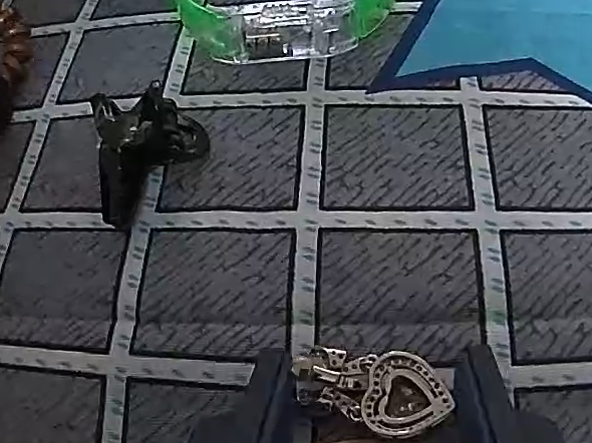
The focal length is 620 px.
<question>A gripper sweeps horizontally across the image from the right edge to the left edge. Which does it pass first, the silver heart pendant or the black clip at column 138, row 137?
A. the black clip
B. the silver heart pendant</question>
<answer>B</answer>
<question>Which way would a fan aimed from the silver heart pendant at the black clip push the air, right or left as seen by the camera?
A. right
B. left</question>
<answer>B</answer>
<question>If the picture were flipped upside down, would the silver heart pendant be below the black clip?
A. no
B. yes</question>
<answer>A</answer>
